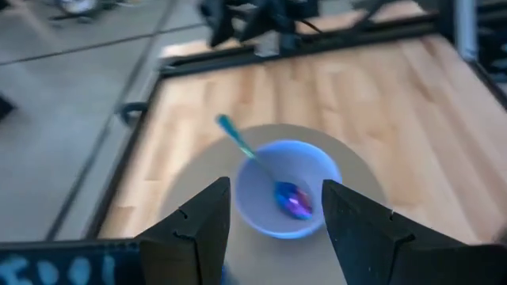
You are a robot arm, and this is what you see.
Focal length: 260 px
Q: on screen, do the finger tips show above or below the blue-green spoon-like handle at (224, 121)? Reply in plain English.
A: In the image, the finger tips are below the blue-green spoon-like handle at (224, 121).
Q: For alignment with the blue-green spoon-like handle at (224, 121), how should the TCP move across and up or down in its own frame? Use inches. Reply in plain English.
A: To line the gripper up with the blue-green spoon-like handle at (224, 121) in its own frame, it should move 2.3in to the left and 1.8in down.
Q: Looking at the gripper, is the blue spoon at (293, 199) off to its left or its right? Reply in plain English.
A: In this image, the blue spoon at (293, 199) sits on the gripper's right.
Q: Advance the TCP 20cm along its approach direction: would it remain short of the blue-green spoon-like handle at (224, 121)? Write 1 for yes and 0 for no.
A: 1
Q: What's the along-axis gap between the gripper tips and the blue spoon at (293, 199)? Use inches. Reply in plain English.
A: Counting only the direction the gripper points, the blue spoon at (293, 199) is ahead of the jaw tips by 9.4in.
